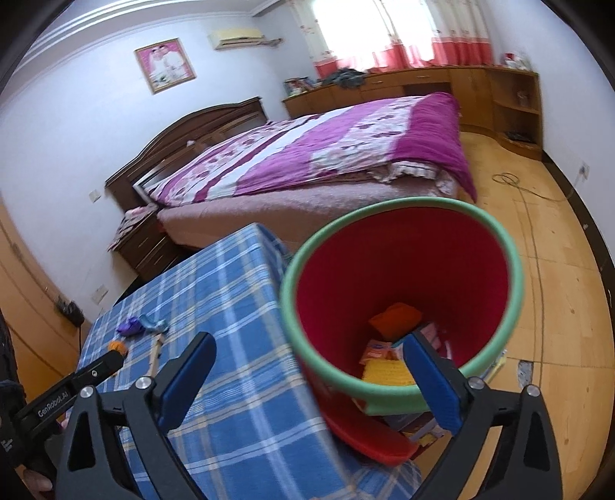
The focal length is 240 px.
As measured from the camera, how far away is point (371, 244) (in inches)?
12.77

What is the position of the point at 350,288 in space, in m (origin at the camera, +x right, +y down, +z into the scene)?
(0.062, 0.031, 0.347)

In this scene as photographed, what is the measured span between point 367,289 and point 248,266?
0.633ft

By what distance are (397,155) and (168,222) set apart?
1.51 meters

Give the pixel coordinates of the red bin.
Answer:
[403, 269]

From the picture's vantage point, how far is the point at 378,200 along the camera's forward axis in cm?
58.2

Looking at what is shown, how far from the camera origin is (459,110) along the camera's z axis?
1314mm

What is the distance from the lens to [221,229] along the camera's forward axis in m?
1.09

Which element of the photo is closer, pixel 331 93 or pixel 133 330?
pixel 133 330

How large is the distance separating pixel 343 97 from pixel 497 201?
2.33m

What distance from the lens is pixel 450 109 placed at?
1.05 meters

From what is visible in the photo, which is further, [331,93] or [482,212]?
[331,93]

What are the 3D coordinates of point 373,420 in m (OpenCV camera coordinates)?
(0.089, 0.209, 0.266)

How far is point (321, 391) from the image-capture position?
213 millimetres

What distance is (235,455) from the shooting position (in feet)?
0.50

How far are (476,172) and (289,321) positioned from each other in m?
1.76

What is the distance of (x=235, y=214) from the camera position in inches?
37.01

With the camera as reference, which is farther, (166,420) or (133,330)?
(133,330)
